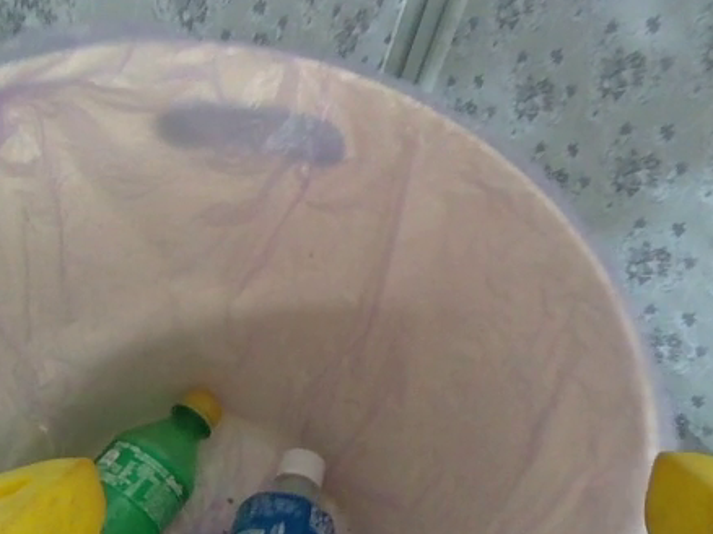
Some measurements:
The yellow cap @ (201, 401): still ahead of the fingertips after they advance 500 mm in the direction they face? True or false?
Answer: False.
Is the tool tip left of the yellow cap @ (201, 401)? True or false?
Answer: False.
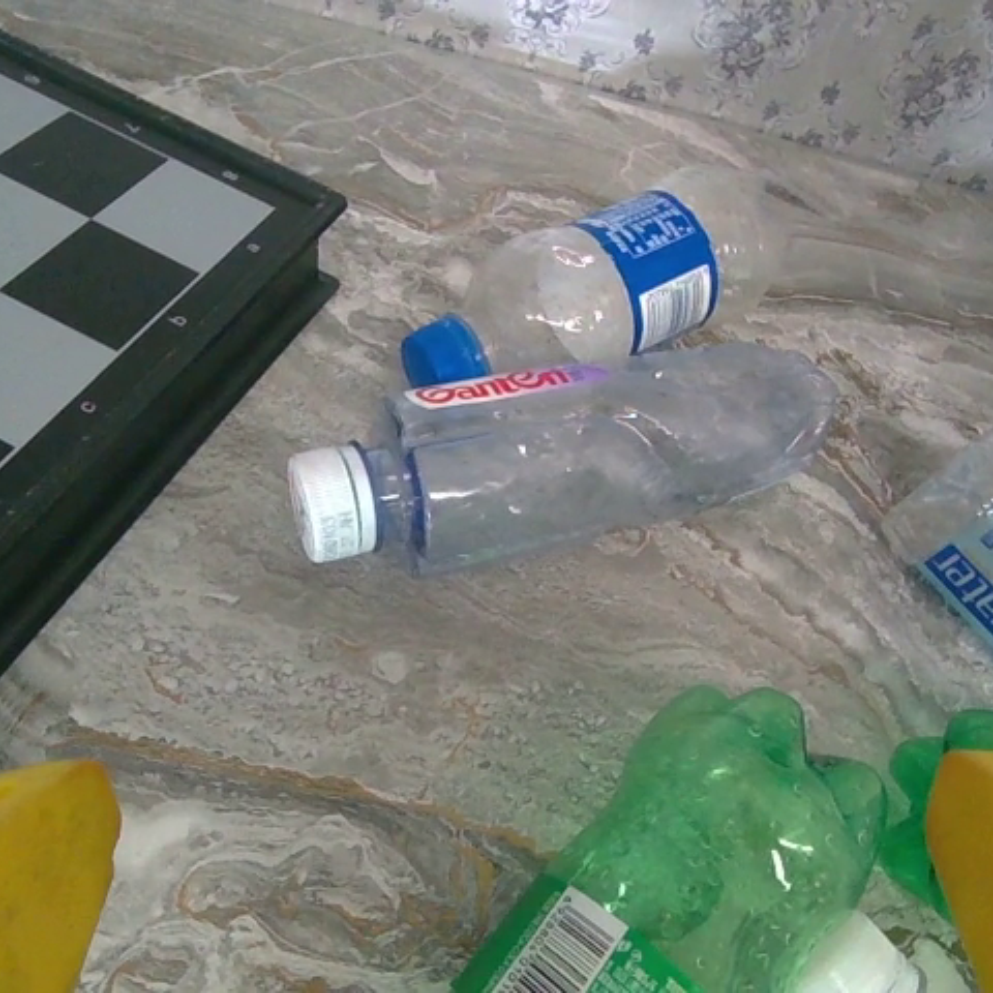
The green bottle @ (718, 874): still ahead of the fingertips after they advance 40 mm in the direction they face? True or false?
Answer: True.
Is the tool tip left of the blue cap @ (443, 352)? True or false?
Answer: False.
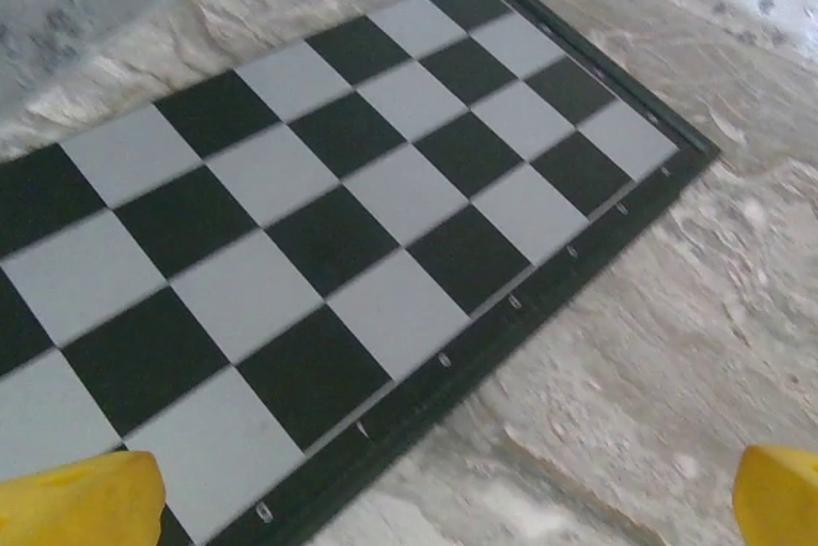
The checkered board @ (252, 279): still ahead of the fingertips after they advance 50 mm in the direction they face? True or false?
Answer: True.
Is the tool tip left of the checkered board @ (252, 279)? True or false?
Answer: False.
